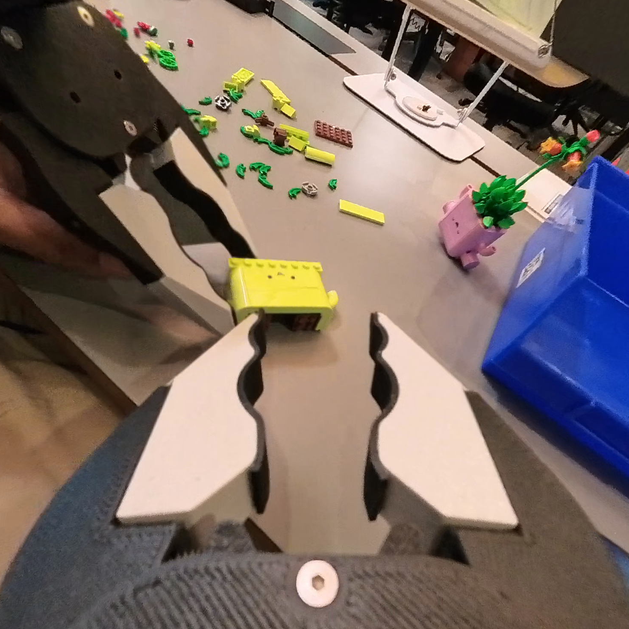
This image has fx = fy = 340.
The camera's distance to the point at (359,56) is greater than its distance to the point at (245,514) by 61.7 centimetres.
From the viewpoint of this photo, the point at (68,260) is 17.5 centimetres away.
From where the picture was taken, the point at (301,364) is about 22.3 centimetres away.
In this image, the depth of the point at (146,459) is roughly 7.0 centimetres.
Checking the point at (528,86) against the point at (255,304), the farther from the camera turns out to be the point at (528,86).
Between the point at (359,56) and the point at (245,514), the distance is 80.9 centimetres.
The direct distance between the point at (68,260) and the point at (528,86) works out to 260.8 centimetres.
